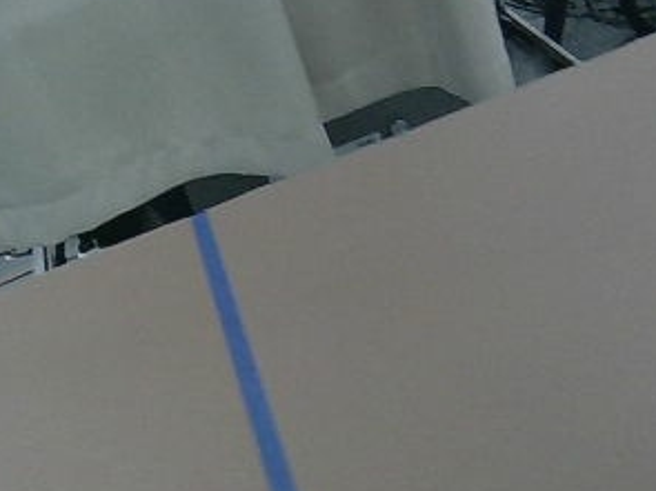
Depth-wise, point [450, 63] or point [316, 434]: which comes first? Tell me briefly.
Looks like point [316, 434].

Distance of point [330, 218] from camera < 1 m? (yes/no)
Yes.

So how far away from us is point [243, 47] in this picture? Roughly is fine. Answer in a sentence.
Point [243, 47] sits about 1.10 m away.

